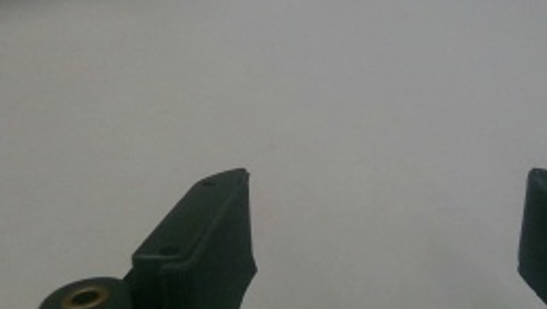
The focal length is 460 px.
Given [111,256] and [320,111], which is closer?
[111,256]

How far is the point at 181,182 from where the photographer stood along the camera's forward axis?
0.210 metres

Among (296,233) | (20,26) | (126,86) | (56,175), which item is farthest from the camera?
(20,26)

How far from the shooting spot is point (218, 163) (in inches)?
8.57

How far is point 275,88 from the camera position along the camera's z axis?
0.259 m

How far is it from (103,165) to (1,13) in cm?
17.2

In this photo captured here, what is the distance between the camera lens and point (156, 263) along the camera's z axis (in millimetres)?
68

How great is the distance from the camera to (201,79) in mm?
266

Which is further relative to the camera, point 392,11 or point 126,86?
point 392,11

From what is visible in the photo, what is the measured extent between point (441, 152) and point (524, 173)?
0.040m

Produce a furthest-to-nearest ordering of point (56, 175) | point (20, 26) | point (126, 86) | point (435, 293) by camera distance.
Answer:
point (20, 26) → point (126, 86) → point (56, 175) → point (435, 293)

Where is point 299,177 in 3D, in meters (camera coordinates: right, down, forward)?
(0.012, 0.011, 0.209)

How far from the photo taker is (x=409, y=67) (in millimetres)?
270

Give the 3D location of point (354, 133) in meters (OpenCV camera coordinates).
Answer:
(0.041, -0.011, 0.229)

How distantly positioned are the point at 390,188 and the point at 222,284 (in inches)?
5.38

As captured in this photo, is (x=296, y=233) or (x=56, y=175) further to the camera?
(x=56, y=175)

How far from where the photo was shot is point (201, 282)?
0.069 metres

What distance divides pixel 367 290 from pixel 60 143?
0.157m

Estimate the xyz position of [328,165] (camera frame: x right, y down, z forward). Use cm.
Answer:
(2.6, 0.5, 21.3)

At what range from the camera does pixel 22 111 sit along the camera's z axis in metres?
0.249

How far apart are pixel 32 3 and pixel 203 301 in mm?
326

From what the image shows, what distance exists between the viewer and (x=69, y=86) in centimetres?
26.4

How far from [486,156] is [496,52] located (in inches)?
3.97
